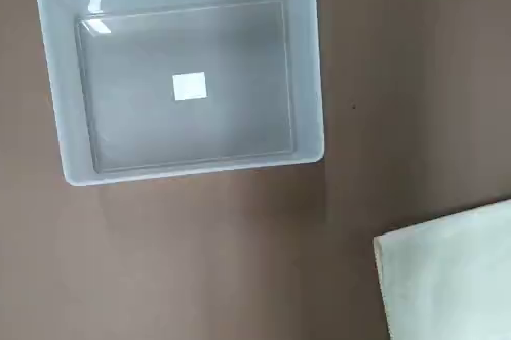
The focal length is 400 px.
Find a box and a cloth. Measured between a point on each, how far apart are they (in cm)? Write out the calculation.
Box: at (186, 85), depth: about 57.3 cm
Cloth: at (458, 286), depth: about 60.6 cm
Offset across the image: about 51.0 cm
Depth offset = 60.6 - 57.3 = 3.3 cm
Total distance = sqrt(offset across the image^2 + depth offset^2) = sqrt(51.0^2 + 3.3^2) = 51.1 cm
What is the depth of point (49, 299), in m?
0.620
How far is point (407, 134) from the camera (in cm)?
58.4
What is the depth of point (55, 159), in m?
0.586
